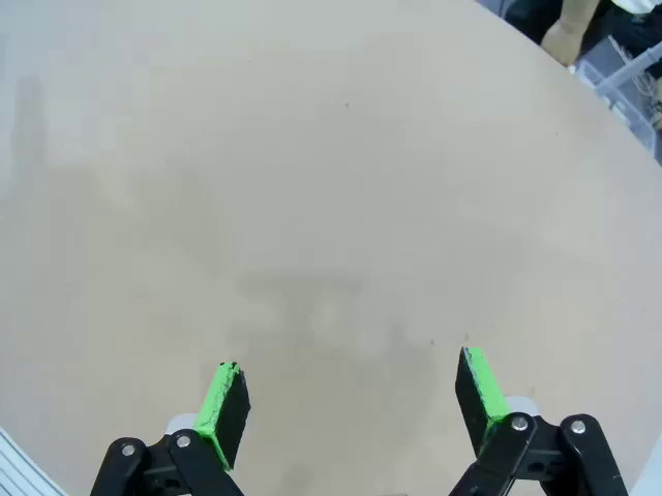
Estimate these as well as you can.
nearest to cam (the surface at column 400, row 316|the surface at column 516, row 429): the surface at column 516, row 429
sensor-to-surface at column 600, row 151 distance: 30.8 centimeters
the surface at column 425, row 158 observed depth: 28.1 centimeters
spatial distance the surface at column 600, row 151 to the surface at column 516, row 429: 35.4 centimeters
